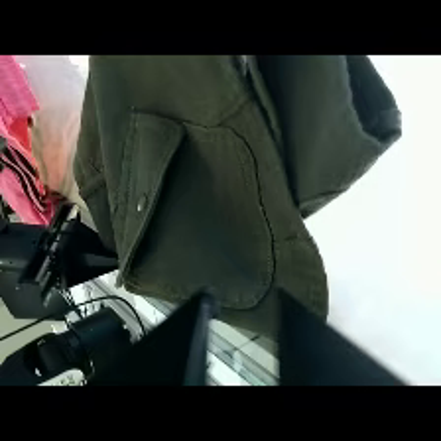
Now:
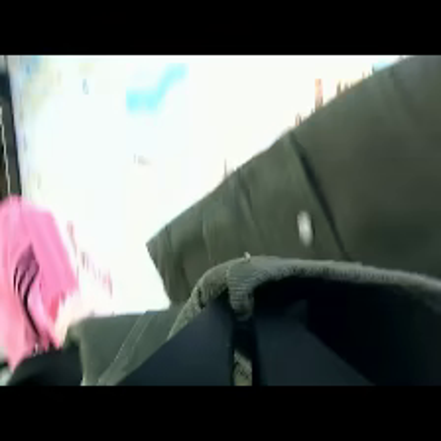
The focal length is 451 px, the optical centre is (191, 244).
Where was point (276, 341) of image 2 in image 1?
on the gripper
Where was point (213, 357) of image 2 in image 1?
on the gripper
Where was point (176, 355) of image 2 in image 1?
on the gripper
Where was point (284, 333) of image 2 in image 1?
on the gripper
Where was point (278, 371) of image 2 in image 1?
on the gripper
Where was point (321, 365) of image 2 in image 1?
on the gripper
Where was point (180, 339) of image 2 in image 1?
on the gripper
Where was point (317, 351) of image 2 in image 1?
on the gripper
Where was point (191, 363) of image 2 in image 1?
on the gripper
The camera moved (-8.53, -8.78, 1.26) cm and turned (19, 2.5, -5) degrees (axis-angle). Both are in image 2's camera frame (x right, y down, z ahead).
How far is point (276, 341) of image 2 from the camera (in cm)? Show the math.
Match in image 1: it moves with the camera, so can't triangulate
Depth by eye ≈ 11.9 cm
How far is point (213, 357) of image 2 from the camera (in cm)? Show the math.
Match in image 1: it moves with the camera, so can't triangulate
Depth by eye ≈ 11.0 cm
